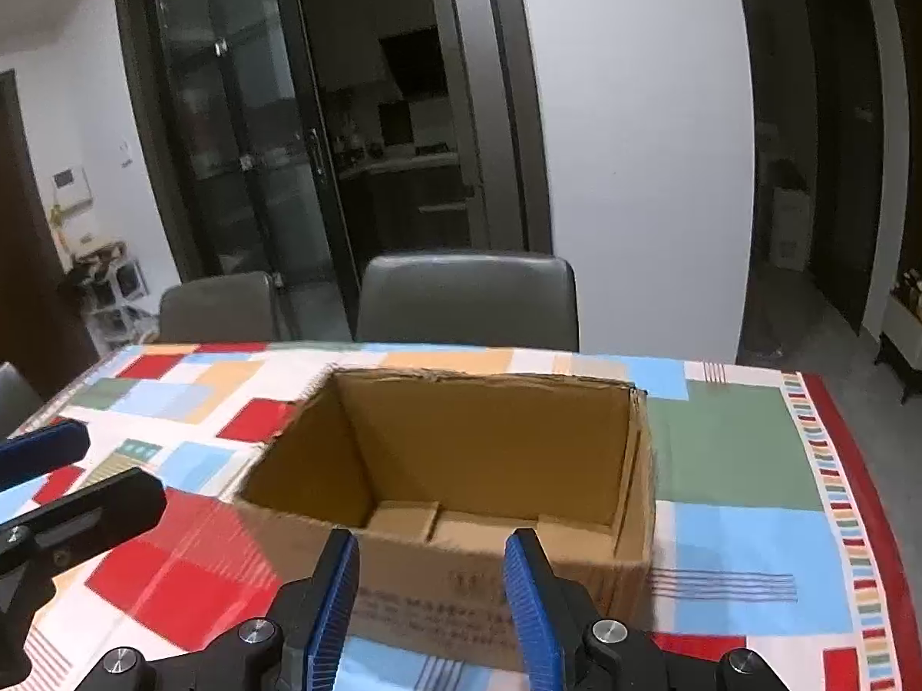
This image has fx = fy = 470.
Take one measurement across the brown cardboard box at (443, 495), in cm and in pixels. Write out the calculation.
Physical span ≈ 19.7 cm
Opposite edges: (438, 654), (448, 373)
Span in the image = √((448 - 438)² + (654 - 373)²) = 281 px
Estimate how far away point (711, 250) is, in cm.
110.8
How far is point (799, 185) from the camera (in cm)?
222.6
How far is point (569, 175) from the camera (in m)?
1.140
